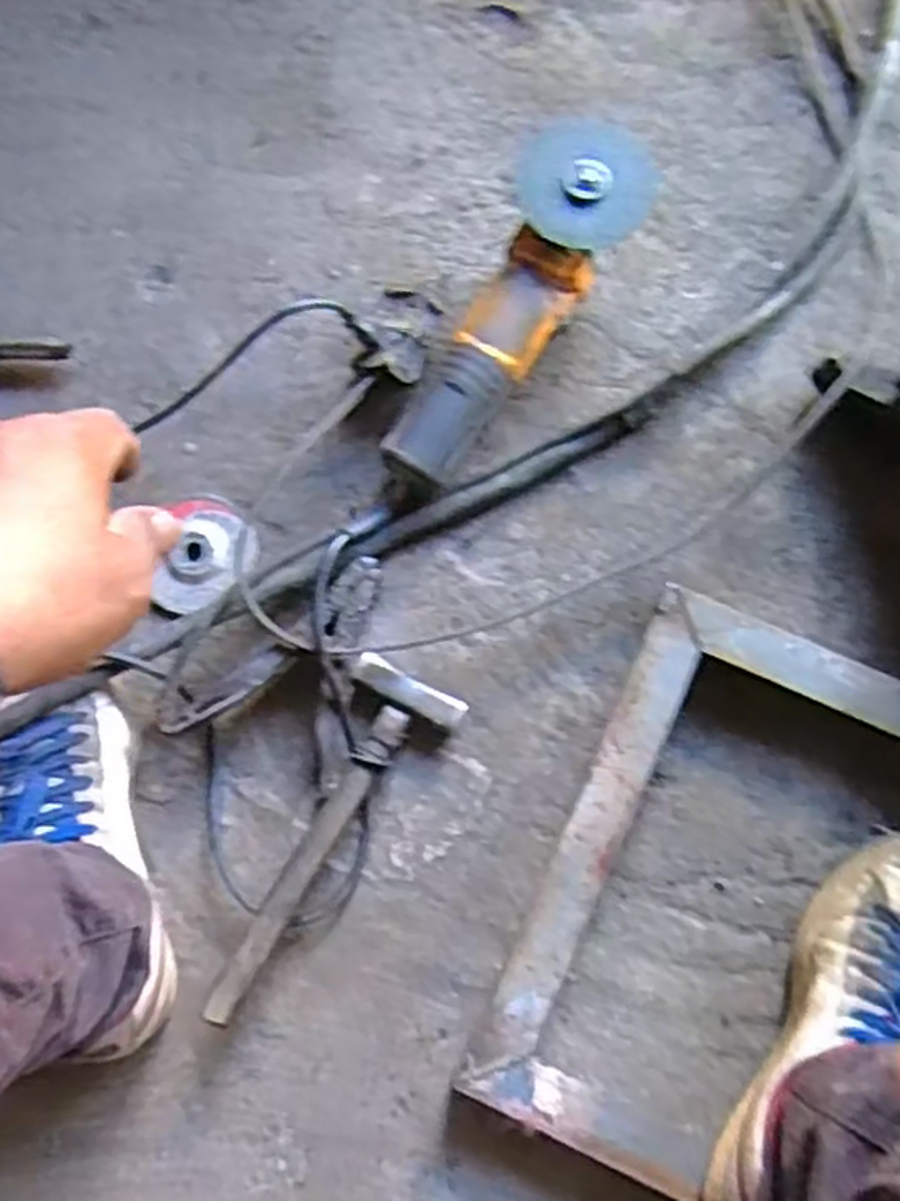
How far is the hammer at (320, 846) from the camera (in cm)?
65.5
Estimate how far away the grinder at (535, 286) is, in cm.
71.2
